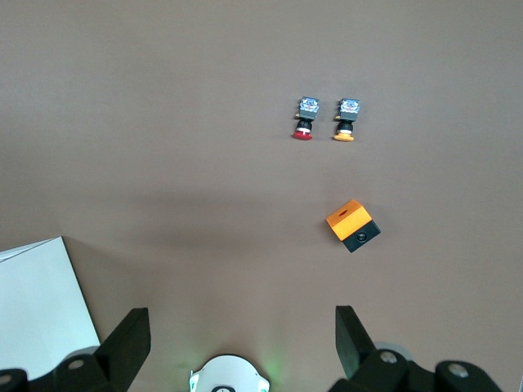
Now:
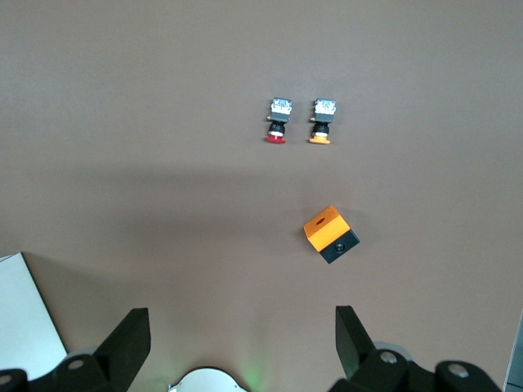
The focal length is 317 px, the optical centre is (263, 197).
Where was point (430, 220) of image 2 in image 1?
[446, 215]
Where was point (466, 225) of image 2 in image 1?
[481, 222]
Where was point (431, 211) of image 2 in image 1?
[448, 207]
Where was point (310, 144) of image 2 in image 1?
[334, 140]
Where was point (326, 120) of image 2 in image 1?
[350, 118]
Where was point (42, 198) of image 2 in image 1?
[83, 185]
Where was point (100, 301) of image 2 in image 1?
[131, 286]
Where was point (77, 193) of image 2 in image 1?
[116, 181]
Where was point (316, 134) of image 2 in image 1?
[341, 131]
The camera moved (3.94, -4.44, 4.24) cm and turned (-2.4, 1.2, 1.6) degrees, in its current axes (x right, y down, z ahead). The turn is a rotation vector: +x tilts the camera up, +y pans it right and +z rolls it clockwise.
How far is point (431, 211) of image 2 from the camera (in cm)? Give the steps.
Match in image 1: (448, 207)
Lens distortion: small
With the camera's turn undone = (448, 207) rotated by (2.4, -1.2, -1.6) degrees = (439, 189)
Shift in y = 189 − 211 = -22 px
Pixels from centre = 189 − 197 = -8 px
Depth = (focal length × move down − pixels from centre × move ahead) / shift = (317 × (-4.44) − (-8) × 4.24) / (-22) = (-1407.48 − (-33.92)) / (-22) = -1373.56 / (-22) = 62.4 cm
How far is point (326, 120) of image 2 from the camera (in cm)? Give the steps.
Match in image 1: (350, 118)
Lens distortion: small
With the camera's turn undone = (350, 118) rotated by (2.4, -1.2, -1.6) degrees = (341, 102)
Shift in y = 102 − 120 = -18 px
Pixels from centre = 102 − 197 = -95 px
Depth = (focal length × move down − pixels from centre × move ahead) / shift = (317 × (-4.44) − (-95) × 4.24) / (-18) = (-1407.48 − (-402.8)) / (-18) = -1004.68 / (-18) = 55.8 cm
